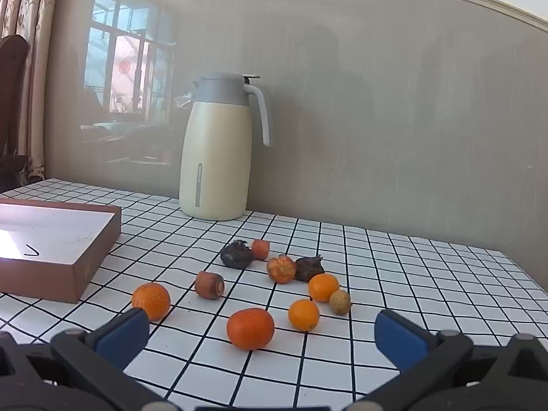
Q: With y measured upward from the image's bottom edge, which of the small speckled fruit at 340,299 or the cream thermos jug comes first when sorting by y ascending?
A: The small speckled fruit
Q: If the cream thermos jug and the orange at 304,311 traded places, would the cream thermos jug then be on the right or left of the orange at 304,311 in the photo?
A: Right
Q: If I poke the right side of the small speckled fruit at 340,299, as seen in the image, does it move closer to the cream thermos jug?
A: Yes
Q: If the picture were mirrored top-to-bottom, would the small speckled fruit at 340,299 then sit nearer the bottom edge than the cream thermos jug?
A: No
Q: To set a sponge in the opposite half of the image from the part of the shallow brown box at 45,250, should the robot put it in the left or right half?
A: Right
